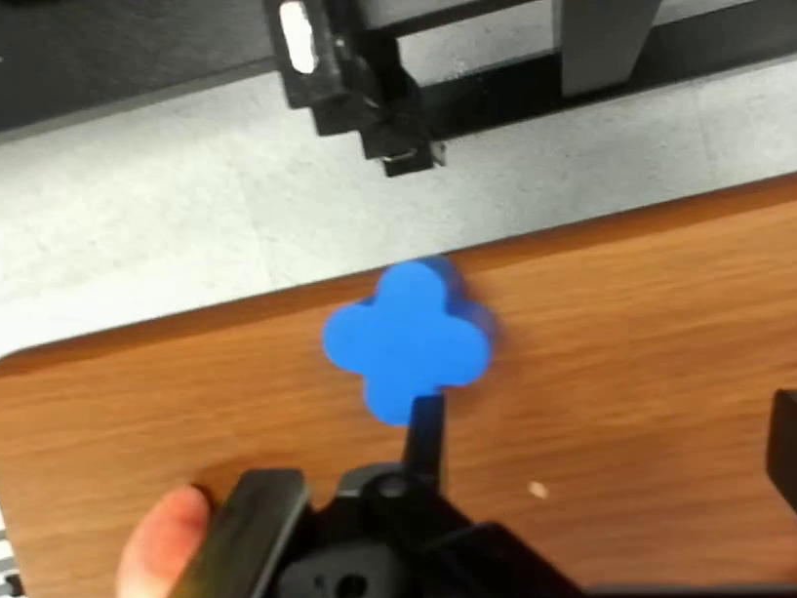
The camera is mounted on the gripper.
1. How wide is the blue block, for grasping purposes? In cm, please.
3.9cm
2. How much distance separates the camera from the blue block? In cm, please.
20.8cm
